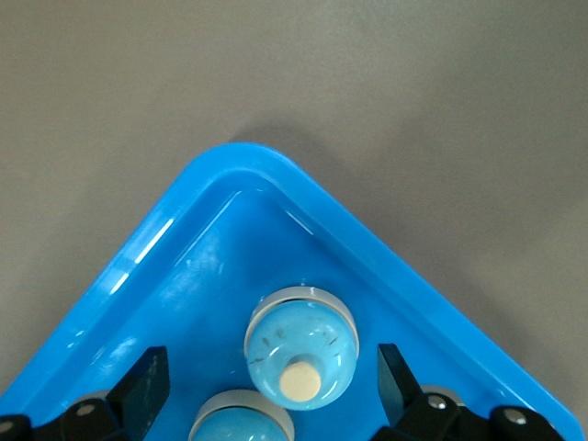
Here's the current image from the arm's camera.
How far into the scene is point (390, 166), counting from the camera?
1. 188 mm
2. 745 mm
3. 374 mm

1.

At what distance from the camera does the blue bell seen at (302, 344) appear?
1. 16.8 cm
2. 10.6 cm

1.

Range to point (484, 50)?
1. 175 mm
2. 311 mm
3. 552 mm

1.

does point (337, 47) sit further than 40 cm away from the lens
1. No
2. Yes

1.

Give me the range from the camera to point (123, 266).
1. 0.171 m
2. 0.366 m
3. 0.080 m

1.

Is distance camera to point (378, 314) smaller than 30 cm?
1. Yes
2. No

1.

